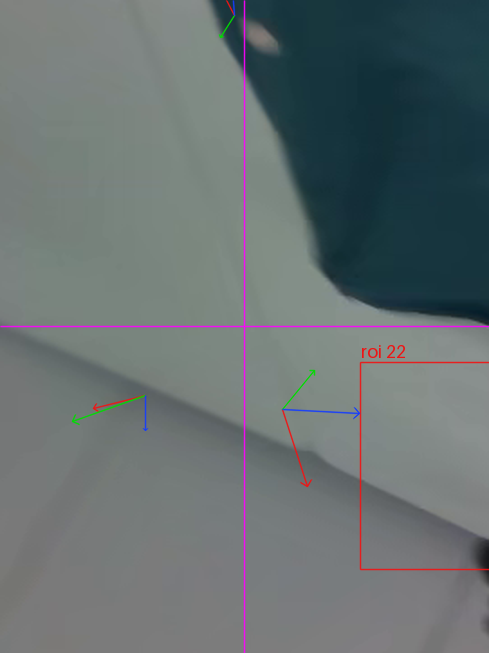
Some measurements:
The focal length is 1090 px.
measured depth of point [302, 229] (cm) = 64
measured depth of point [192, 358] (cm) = 94
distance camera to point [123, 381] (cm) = 112
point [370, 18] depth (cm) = 45
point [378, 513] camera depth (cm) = 98
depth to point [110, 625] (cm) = 97
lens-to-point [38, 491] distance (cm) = 106
